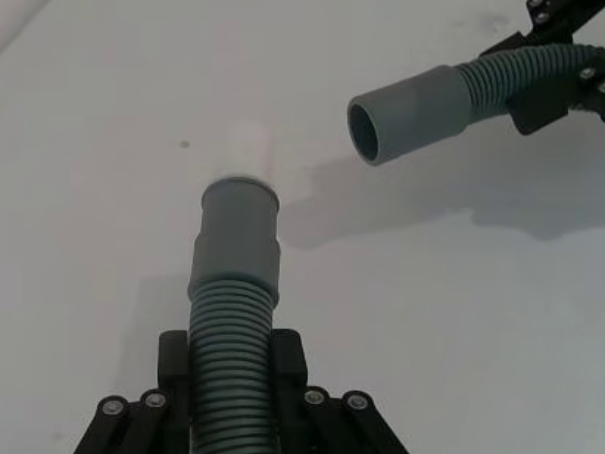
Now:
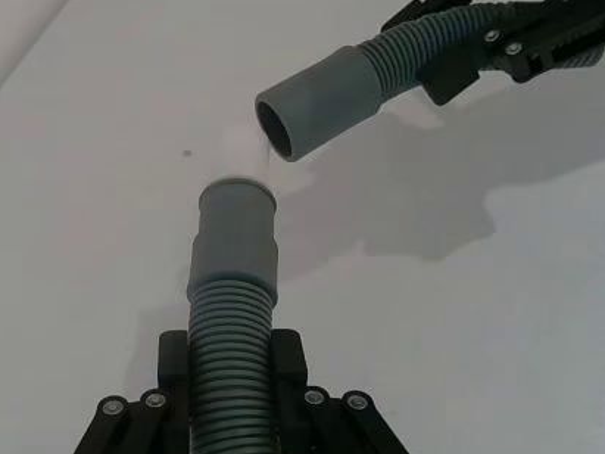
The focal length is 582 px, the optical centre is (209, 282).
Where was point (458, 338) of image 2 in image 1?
[469, 382]
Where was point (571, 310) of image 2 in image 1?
[600, 367]
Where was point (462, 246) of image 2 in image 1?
[484, 278]
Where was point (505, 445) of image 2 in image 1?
out of view
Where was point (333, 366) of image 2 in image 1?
hidden
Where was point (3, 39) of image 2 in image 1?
out of view
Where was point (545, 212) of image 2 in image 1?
[579, 252]
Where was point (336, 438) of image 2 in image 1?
on the gripper
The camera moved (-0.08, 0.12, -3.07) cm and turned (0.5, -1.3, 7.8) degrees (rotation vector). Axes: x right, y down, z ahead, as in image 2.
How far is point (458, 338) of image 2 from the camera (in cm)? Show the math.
In image 1: (469, 382)
Lens distortion: small
With the camera's turn undone = (469, 382) rotated by (-0.5, 1.3, -7.8) degrees = (497, 351)
Parallax in x = 497 - 458 = 39 px
Pixels from centre = 497 - 209 = 288 px
Depth = (focal length * move right - pixels from centre * move ahead) / parallax = (582 * (-0.08) - 288 * (-3.07)) / 39 = (-46.56 - (-884.16)) / 39 = 837.6 / 39 = 21.5 cm
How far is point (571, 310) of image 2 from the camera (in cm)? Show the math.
In image 1: (600, 367)
Lens distortion: small
With the camera's turn undone = (600, 367) rotated by (-0.5, 1.3, -7.8) degrees = (628, 318)
Parallax in x = 628 - 571 = 57 px
Pixels from centre = 628 - 209 = 419 px
Depth = (focal length * move right - pixels from centre * move ahead) / parallax = (582 * (-0.08) - 419 * (-3.07)) / 57 = (-46.56 - (-1286.33)) / 57 = 1239.77 / 57 = 21.8 cm
